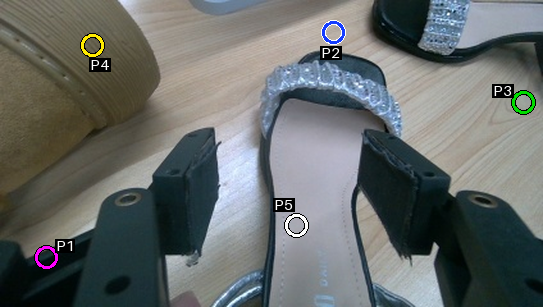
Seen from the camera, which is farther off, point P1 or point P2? point P2
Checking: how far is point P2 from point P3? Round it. 19 centimetres
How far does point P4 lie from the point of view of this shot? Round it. 12 centimetres
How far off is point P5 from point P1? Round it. 10 centimetres
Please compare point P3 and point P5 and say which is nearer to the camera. point P5
